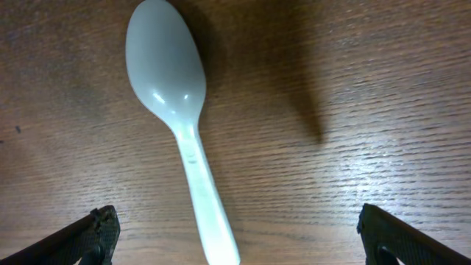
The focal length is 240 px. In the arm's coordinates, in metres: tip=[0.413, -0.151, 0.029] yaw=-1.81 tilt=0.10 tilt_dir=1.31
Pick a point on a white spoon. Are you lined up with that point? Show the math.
White spoon: at (165, 73)
Going straight down, the gripper lands at: (240, 169)
Error right in the image ≈ -0.028 m
Error up in the image ≈ 0.053 m
Image right, in the arm's axes = (cos(yaw), sin(yaw)) = (cos(-1.81), sin(-1.81)) = (-0.237, -0.972)
Image up, in the arm's axes = (-sin(yaw), cos(yaw)) = (0.972, -0.237)
Move = error right · image right + error up · image up = -0.028 · (-0.237, -0.972) + 0.053 · (0.972, -0.237) = (0.058, 0.015) m
New position = tip + move = (0.413, -0.151) + (0.058, 0.015) = (0.471, -0.136) m
Distance to move = √(0.058² + 0.015²) = 0.060 m
Lined up (within 0.02 m)? 0.060 ≥ 0.02, so no
